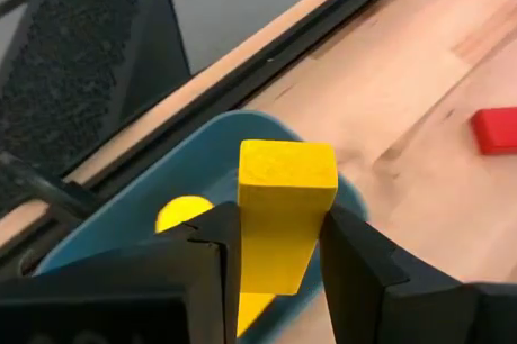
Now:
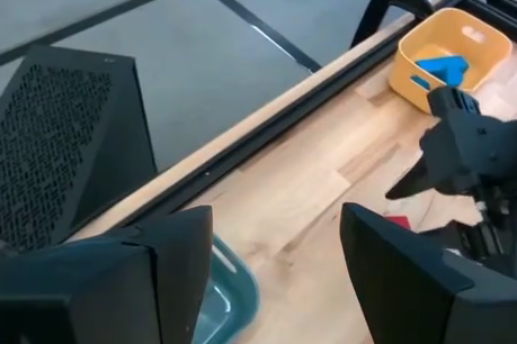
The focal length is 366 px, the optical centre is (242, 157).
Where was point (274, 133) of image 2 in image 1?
[357, 3]
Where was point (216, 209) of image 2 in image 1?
[286, 109]
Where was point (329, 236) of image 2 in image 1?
[444, 139]
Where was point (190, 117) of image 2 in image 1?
[230, 41]
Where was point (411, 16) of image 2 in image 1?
out of view
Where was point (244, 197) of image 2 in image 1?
[323, 91]
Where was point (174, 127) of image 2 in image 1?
[213, 53]
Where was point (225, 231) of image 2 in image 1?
[301, 135]
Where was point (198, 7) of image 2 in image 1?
out of view
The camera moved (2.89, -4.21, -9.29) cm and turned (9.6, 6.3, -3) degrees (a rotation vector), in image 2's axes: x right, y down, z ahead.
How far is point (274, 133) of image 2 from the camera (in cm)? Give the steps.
Same point in image 1: (357, 3)
Lens distortion: small
Without the rotation = (357, 3) rotated by (-9.6, -6.3, 3) degrees = (315, 79)
Disparity in y = 79 − 133 = -54 px
Pixels from centre = 79 − 157 = -78 px
Depth = (focal length × move down − pixels from centre × move ahead) ÷ disparity = (366 × (-4.21) − (-78) × (-9.29)) ÷ (-54) = (-1540.86 − 724.62) ÷ (-54) = -2265.48 ÷ (-54) = 42.0 cm
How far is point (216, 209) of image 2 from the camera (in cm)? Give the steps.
Same point in image 1: (286, 109)
Lens distortion: small
Without the rotation = (286, 109) rotated by (-9.6, -6.3, 3) degrees = (246, 172)
Disparity in y = 172 − 209 = -37 px
Pixels from centre = 172 − 157 = 15 px
Depth = (focal length × move down − pixels from centre × move ahead) ÷ disparity = (366 × (-4.21) − 15 × (-9.29)) ÷ (-37) = (-1540.86 − (-139.35)) ÷ (-37) = -1401.51 ÷ (-37) = 37.9 cm
